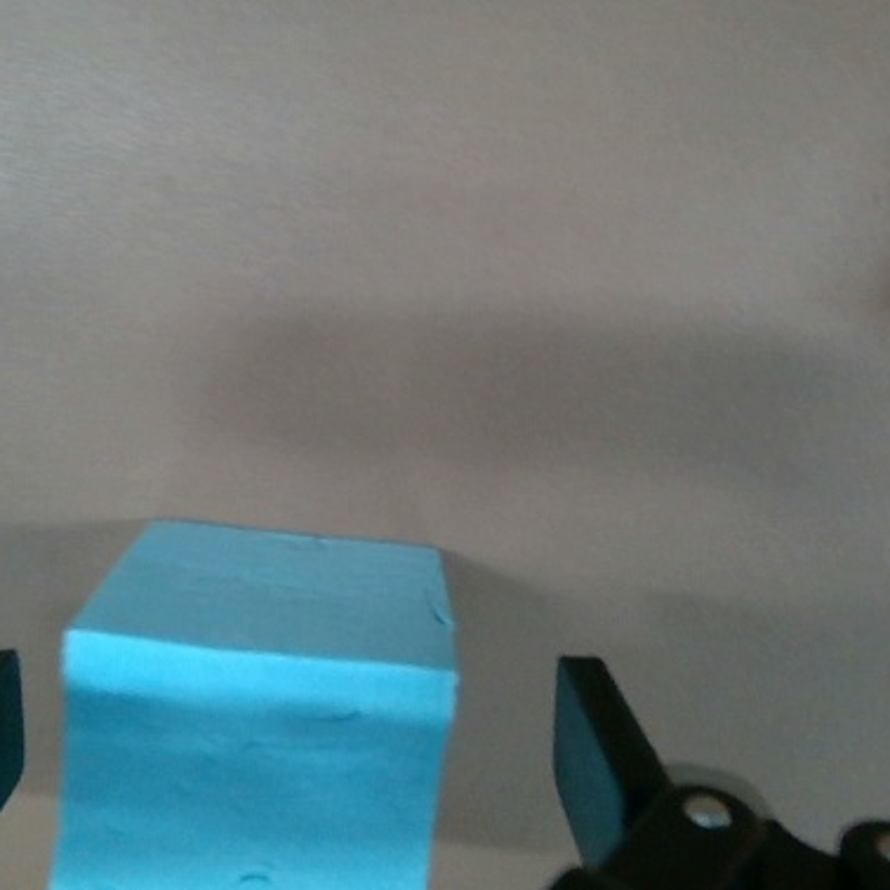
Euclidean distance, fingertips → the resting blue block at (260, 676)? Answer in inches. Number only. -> 1.0
